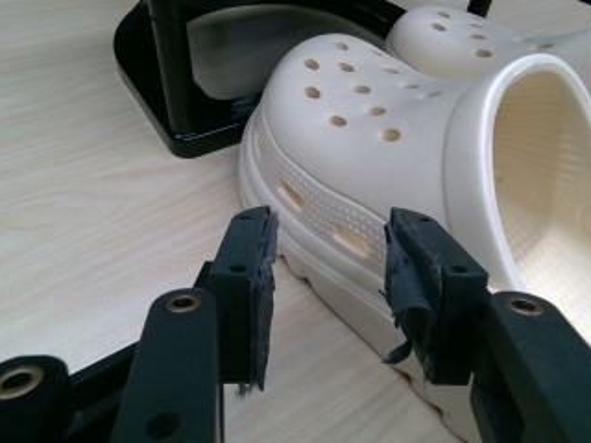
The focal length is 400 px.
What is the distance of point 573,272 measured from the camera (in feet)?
0.512

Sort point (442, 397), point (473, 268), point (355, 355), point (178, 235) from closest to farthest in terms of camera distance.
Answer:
point (473, 268), point (442, 397), point (355, 355), point (178, 235)

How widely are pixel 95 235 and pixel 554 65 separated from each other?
0.208 m

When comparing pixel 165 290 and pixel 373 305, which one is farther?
pixel 165 290

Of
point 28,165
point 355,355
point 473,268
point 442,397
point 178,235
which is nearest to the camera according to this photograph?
point 473,268

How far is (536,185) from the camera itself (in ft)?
0.546

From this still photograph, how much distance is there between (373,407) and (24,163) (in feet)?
0.746

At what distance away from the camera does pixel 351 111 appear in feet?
0.553

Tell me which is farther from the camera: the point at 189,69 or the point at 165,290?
the point at 189,69

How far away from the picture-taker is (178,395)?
0.165ft

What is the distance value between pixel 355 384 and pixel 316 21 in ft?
1.127

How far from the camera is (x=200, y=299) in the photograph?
6.7 centimetres

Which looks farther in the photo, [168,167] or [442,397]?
[168,167]

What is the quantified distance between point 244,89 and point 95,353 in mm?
208

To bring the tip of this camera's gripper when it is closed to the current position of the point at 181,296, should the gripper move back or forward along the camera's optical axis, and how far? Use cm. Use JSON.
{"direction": "back", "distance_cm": 4.5}

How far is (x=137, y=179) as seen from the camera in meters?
0.227

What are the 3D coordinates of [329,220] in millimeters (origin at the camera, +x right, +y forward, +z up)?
(14, 160, 0)

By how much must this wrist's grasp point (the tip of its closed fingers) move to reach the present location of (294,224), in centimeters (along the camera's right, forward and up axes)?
(-1.1, 6.2, 0.6)

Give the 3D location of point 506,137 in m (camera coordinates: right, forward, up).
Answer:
(0.089, 0.167, 0.035)

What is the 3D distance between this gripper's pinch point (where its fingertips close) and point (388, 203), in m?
0.037

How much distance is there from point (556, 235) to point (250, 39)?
0.290 meters

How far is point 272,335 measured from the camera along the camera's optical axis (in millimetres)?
171

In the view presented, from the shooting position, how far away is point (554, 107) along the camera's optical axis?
0.486 ft

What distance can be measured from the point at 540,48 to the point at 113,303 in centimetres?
23.3

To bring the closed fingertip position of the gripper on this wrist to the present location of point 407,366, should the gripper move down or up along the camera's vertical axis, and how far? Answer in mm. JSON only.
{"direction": "down", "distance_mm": 49}

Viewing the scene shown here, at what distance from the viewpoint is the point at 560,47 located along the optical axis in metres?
0.185

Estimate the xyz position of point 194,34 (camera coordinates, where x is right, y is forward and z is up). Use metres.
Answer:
(-0.088, 0.350, 0.164)
